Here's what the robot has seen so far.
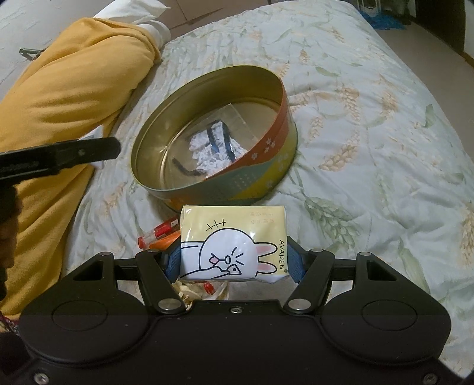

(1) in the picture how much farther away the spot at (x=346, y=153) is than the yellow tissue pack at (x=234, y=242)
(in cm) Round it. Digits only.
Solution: 11
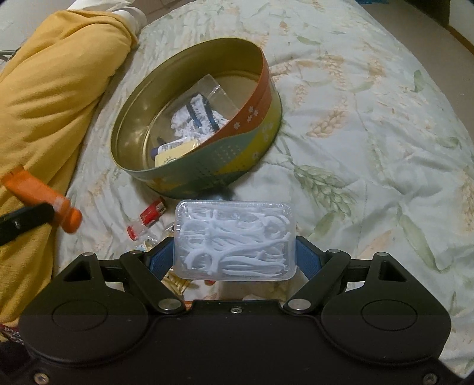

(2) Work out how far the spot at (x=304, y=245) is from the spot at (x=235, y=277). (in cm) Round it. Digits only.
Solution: 4
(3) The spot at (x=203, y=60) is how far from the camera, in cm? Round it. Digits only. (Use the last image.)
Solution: 25
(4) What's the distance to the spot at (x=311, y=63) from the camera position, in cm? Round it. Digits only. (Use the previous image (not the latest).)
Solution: 30
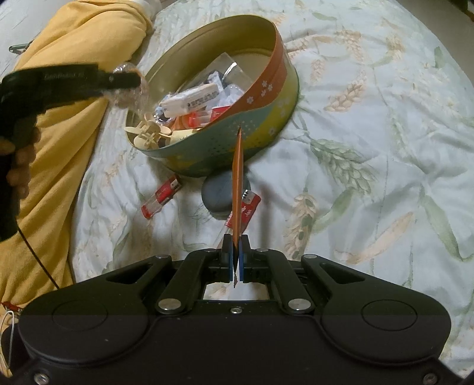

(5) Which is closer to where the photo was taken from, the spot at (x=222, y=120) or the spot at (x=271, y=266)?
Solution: spot at (x=271, y=266)
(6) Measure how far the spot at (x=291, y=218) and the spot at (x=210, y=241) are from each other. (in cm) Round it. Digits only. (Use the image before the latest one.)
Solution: 5
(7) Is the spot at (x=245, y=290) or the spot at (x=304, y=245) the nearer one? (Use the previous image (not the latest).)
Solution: spot at (x=304, y=245)
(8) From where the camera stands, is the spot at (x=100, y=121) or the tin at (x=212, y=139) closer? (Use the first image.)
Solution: tin at (x=212, y=139)
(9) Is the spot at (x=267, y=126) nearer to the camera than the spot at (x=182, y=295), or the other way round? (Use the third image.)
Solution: spot at (x=182, y=295)
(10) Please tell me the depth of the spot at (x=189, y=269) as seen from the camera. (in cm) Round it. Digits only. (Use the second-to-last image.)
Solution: 12
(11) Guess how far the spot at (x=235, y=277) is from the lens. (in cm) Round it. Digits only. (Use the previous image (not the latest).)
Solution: 12
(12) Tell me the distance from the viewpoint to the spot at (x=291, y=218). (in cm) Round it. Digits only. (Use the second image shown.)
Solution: 13
